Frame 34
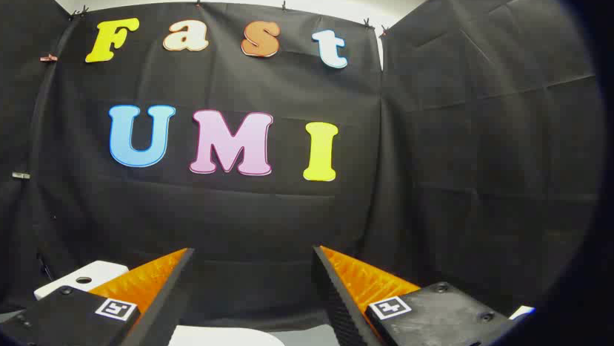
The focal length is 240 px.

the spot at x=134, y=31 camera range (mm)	777
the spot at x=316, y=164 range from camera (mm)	1105
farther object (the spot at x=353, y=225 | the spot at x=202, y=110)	spot at x=353, y=225
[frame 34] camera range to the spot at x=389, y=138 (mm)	1176
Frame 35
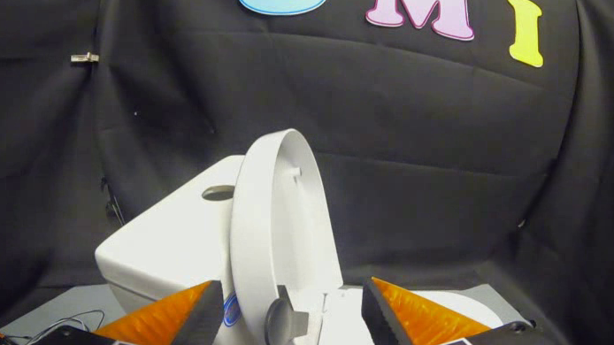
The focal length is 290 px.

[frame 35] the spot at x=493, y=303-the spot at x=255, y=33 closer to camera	spot at x=255, y=33
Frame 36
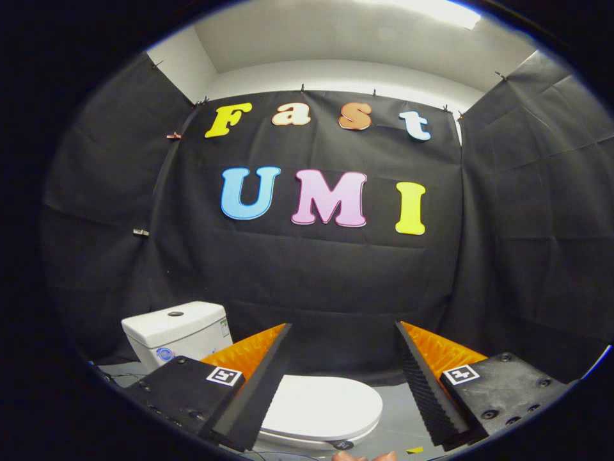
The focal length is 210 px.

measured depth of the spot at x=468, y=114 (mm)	827
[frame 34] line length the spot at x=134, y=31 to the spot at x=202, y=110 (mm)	688
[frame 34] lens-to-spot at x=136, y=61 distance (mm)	808
